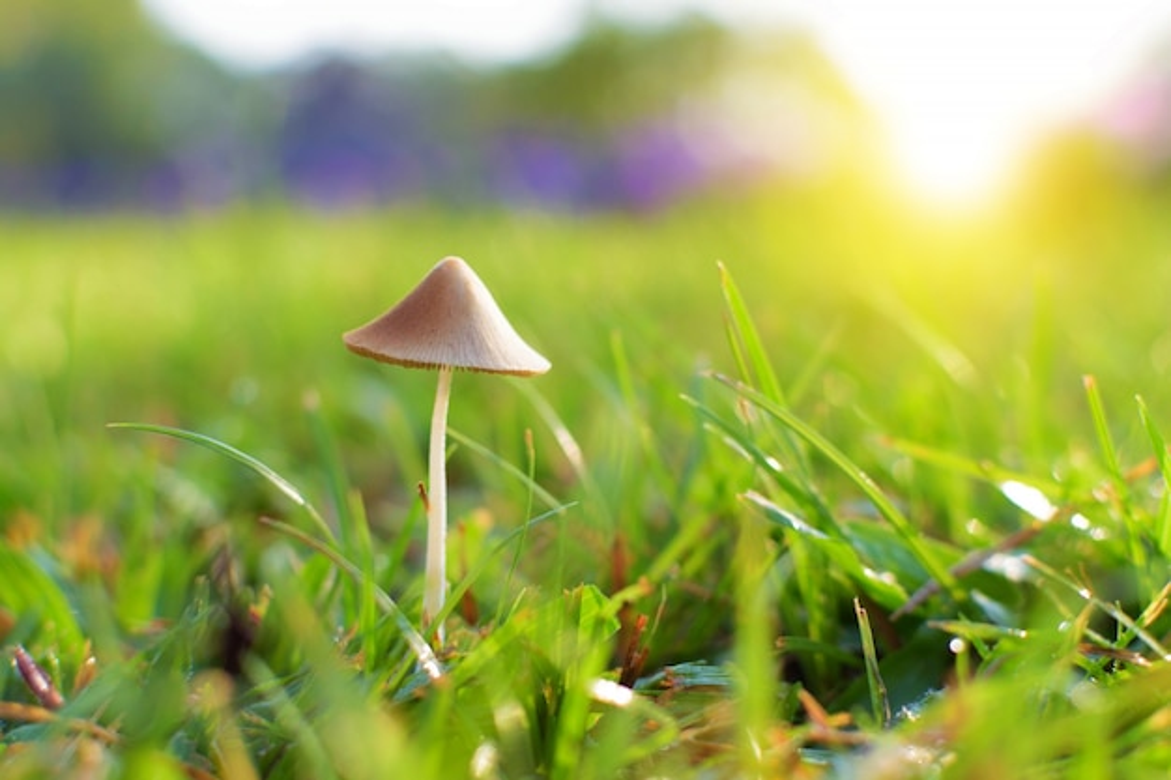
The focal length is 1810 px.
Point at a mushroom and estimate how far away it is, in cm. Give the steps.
Position in the image: (444, 346)
Edge pixels: (440, 638), (451, 257)
Apparent size = sqrt((451 - 440)^2 + (638 - 257)^2) = 381 px
Physical size ≈ 4.7 cm
Distance from the camera = focal length * physical size / apparent size = 1810 * 4.7 / 381 = 22.3 cm
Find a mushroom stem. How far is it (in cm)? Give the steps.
Position in the image: (436, 505)
Edge pixels: (440, 640), (442, 367)
Apparent size = sqrt((442 - 440)^2 + (640 - 367)^2) = 273 px
Physical size ≈ 3.4 cm
Distance from the camera = focal length * physical size / apparent size = 1810 * 3.4 / 273 = 22.5 cm
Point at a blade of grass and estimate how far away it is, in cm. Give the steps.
Position in the image: (857, 479)
Edge pixels: (713, 375), (964, 595)
Apparent size = sqrt((964 - 713)^2 + (595 - 375)^2) = 334 px
Physical size ≈ 4.5 cm
Distance from the camera = focal length * physical size / apparent size = 1810 * 4.5 / 334 = 24.4 cm
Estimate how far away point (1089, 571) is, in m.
0.264
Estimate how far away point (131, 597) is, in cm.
27.6
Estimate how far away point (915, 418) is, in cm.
31.6
